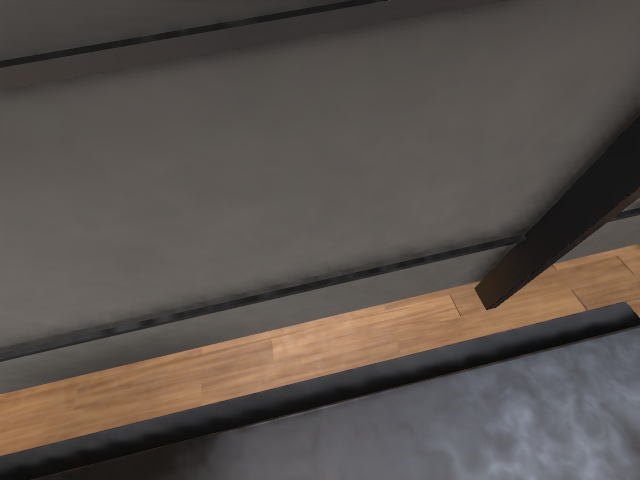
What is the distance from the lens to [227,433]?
550 mm

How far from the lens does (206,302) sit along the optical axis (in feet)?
1.525

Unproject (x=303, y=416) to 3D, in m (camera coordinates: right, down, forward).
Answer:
(-0.032, 0.347, 0.557)

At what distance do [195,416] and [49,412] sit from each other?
1.116 meters

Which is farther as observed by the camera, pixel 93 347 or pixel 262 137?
pixel 93 347

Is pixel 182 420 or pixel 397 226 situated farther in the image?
pixel 182 420

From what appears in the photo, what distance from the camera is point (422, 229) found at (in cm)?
41.9

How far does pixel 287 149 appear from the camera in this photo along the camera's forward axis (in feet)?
0.830

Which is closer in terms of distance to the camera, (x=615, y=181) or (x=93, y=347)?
(x=615, y=181)

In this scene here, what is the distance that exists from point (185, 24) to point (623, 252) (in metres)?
2.106

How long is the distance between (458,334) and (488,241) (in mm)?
970

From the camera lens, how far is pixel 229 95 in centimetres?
20.4

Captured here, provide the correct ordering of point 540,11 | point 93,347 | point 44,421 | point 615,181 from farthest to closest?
point 44,421
point 93,347
point 615,181
point 540,11

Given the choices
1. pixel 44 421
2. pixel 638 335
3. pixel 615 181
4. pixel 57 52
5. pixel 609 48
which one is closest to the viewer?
pixel 57 52

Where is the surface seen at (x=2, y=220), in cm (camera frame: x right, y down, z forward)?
(-28.1, -1.7, 25.1)

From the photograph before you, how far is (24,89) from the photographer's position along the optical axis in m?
0.175

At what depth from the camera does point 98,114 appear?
0.644ft

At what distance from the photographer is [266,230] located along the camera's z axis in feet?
1.123

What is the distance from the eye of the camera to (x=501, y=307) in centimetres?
135.6

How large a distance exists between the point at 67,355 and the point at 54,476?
235 mm

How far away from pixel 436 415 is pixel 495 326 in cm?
97.1

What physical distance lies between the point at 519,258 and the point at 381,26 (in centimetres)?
46.3

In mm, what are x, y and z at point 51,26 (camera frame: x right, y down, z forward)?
(-147, -117, 155)
